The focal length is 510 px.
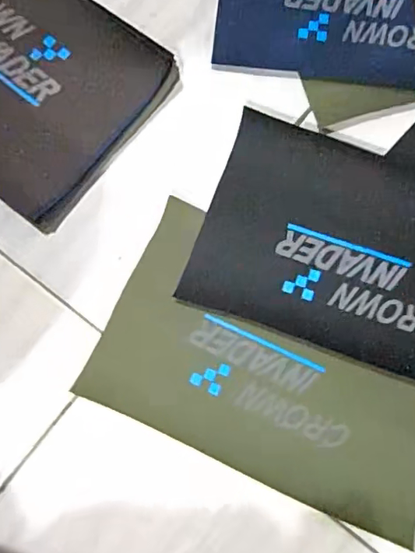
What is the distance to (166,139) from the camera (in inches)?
19.98

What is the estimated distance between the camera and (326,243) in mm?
479

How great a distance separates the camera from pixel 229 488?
442 millimetres

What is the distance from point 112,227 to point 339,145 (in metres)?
0.234

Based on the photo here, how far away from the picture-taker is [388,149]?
498 millimetres

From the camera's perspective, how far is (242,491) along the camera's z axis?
1.444ft

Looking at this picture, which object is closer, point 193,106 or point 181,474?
point 181,474

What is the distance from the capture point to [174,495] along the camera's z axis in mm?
447

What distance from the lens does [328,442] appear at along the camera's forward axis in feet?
1.465

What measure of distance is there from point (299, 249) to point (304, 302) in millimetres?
52

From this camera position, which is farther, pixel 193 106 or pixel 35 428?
pixel 193 106

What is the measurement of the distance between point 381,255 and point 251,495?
250 millimetres

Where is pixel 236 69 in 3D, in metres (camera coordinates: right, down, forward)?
(0.030, -0.209, 0.519)

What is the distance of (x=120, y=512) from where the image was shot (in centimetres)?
45.1

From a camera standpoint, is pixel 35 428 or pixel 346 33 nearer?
pixel 35 428

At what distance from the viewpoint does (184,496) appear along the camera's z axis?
1.466 feet

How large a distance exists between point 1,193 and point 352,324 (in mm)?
363

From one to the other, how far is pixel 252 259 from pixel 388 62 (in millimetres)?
252

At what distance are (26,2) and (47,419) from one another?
1.344 feet

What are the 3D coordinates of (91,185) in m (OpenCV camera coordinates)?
(-0.111, -0.088, 0.506)

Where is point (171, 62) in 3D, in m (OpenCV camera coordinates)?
(-0.033, -0.206, 0.499)
